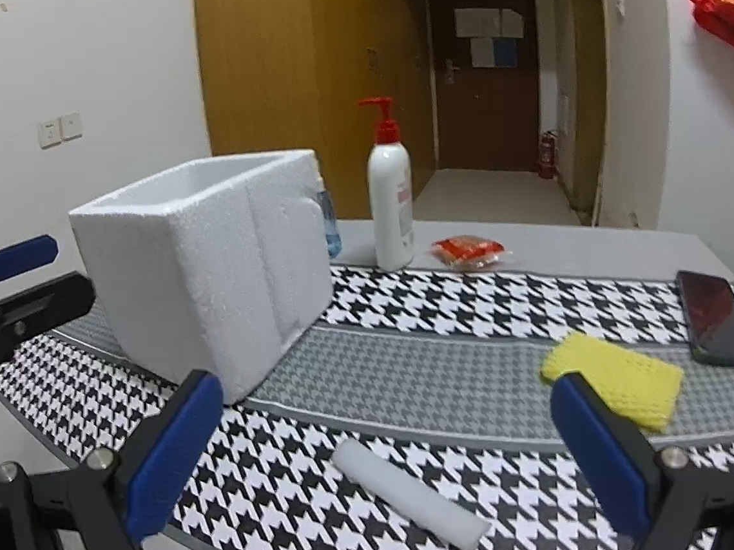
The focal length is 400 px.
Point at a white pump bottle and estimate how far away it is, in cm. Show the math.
Pixel: (390, 208)
Edges: (382, 97), (398, 269)
Apparent size = √((398 − 382)² + (269 − 97)²) = 173 px
Real size ≈ 19.9 cm
Depth = focal length × real size / apparent size = 400 × 19.9 / 173 = 46.0 cm
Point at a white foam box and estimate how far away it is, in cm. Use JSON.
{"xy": [211, 266], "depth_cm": 24.6}
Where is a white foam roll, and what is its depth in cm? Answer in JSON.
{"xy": [408, 495], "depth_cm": 19.9}
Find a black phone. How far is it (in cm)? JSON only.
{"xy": [714, 318], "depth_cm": 29.2}
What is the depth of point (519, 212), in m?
2.752
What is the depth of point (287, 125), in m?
1.522
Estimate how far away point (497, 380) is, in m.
0.293
